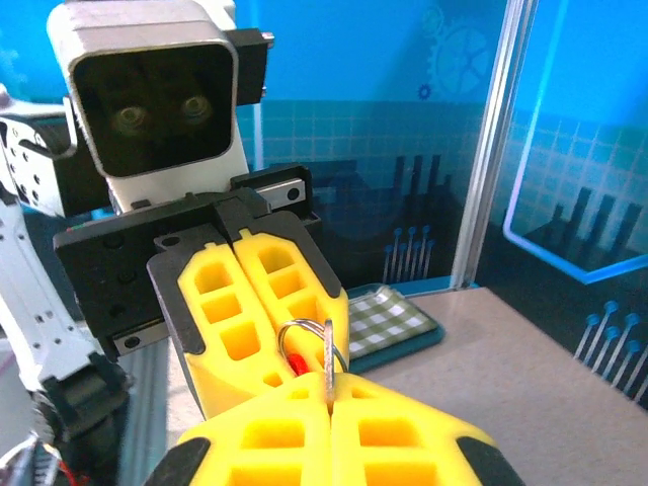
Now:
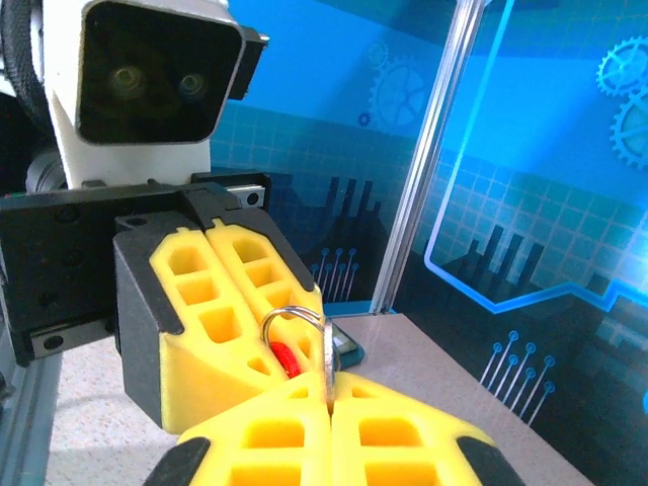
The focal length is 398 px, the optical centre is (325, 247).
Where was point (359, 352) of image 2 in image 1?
[440, 331]
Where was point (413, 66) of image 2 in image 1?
[473, 25]
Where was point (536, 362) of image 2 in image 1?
[640, 335]
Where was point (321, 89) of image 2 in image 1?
[376, 69]
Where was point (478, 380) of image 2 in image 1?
[572, 354]
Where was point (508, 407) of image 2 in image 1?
[610, 383]
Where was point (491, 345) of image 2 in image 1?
[585, 318]
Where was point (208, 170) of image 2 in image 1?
moved
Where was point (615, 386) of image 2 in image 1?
out of view
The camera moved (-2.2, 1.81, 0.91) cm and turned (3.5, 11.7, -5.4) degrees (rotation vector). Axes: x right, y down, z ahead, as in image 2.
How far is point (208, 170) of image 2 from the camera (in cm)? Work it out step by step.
Match in image 1: it moved, so can't triangulate
Estimated depth ≈ 16.5 cm
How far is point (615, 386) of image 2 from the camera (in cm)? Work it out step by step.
Match in image 1: out of view, so can't triangulate
Estimated depth ≈ 57.5 cm
